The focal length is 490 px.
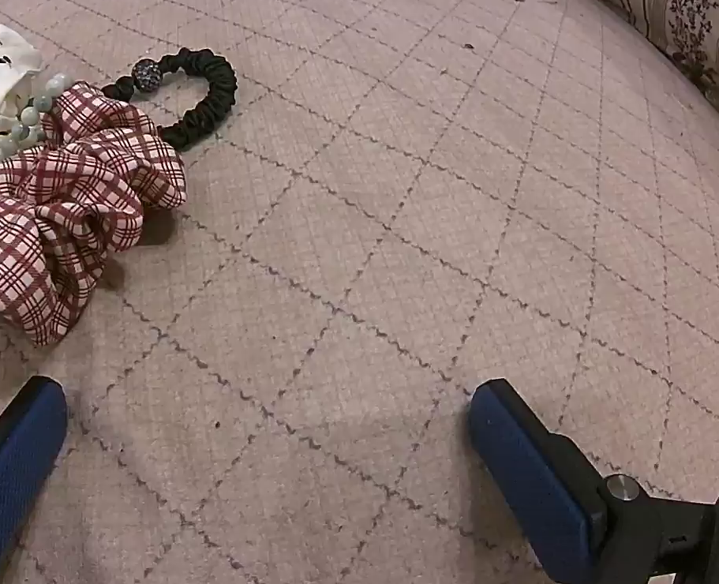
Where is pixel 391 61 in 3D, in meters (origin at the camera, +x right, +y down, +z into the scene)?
(0.018, -0.104, 0.205)

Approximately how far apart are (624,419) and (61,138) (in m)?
0.18

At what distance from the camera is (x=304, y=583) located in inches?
3.51

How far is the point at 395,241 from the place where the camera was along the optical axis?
5.74 inches

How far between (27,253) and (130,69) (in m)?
0.13

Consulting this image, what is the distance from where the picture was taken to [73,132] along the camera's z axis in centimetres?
11.7

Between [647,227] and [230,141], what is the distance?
16.9 cm

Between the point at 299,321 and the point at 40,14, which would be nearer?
the point at 299,321

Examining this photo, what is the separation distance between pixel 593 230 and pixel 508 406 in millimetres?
98

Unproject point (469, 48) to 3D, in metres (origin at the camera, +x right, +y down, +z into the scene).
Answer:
(0.063, -0.125, 0.230)

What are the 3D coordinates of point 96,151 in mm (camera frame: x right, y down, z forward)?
(-69, -37, 111)

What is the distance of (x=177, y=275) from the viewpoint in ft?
0.41

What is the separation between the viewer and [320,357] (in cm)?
12.1

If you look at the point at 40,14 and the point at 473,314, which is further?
the point at 40,14

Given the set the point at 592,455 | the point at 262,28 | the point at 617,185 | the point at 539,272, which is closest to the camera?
the point at 592,455

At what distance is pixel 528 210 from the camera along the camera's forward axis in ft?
0.54

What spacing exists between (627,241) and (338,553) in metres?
0.15

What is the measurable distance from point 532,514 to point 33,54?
7.90 inches

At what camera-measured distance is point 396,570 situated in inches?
3.70

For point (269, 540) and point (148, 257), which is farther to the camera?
point (148, 257)

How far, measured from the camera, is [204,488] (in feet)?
0.32

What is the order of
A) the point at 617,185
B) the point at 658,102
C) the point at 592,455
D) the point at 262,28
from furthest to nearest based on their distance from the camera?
the point at 658,102 > the point at 262,28 > the point at 617,185 > the point at 592,455

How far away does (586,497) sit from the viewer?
0.07 meters
